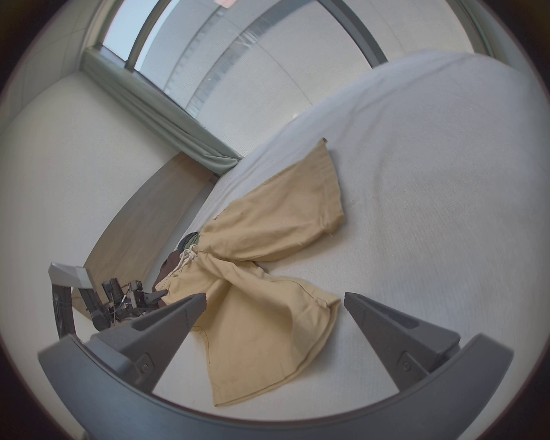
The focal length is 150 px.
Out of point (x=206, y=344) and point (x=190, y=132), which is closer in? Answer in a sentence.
Of point (x=206, y=344) and point (x=190, y=132), the camera is closer to point (x=206, y=344).
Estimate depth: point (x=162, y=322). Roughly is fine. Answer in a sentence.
Relative to the camera, point (x=162, y=322) sits at a depth of 47 millimetres.
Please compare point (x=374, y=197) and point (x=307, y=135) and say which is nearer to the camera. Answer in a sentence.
Of point (x=374, y=197) and point (x=307, y=135), the shallower in depth is point (x=374, y=197).
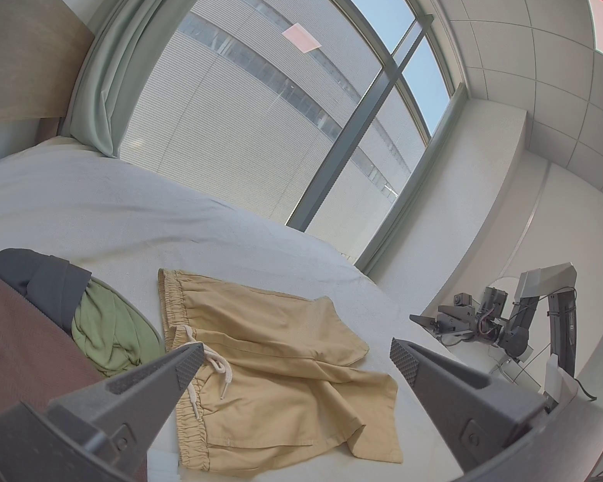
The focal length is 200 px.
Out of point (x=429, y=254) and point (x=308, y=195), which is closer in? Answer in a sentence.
Of point (x=429, y=254) and point (x=308, y=195), the camera is closer to point (x=308, y=195).
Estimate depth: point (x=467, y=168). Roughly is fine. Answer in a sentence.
Relative to the camera, point (x=467, y=168) sits at a depth of 1647 millimetres.
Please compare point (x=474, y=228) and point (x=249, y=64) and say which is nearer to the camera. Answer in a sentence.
Of point (x=474, y=228) and point (x=249, y=64), the shallower in depth is point (x=249, y=64).
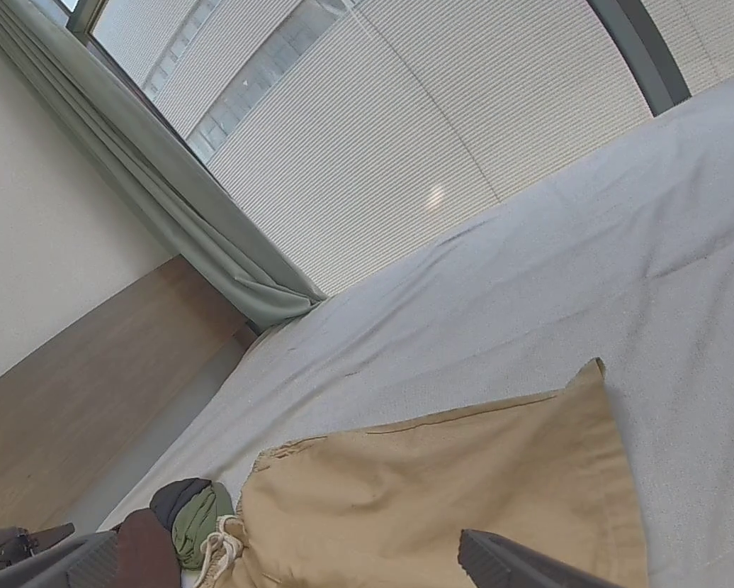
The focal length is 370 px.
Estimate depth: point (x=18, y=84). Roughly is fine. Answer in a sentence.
Relative to the camera, point (x=18, y=84) sits at a depth of 1046 millimetres.
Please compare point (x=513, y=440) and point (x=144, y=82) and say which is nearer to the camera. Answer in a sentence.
Of point (x=513, y=440) and point (x=144, y=82), the shallower in depth is point (x=513, y=440).
